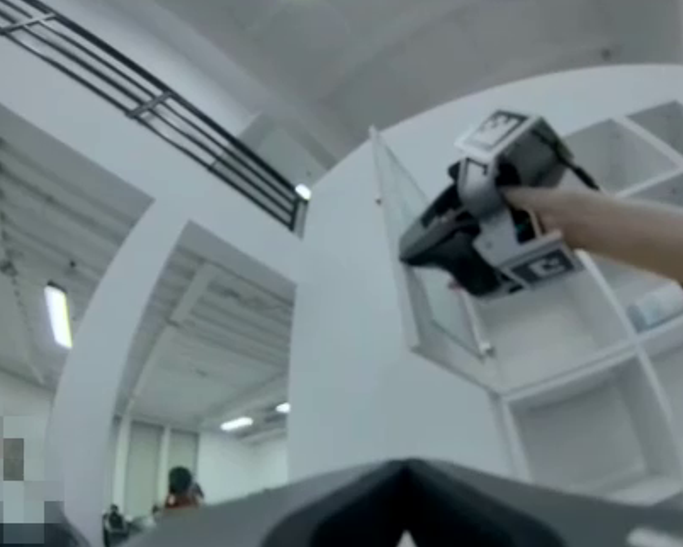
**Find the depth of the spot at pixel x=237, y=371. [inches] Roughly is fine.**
130 inches

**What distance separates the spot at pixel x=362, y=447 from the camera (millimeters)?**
767 millimeters

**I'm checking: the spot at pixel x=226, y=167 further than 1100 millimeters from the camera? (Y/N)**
Y

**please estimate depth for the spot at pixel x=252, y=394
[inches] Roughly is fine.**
154 inches

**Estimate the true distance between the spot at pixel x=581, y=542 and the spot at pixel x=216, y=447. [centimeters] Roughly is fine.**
704 centimeters

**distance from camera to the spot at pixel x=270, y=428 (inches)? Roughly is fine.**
181 inches

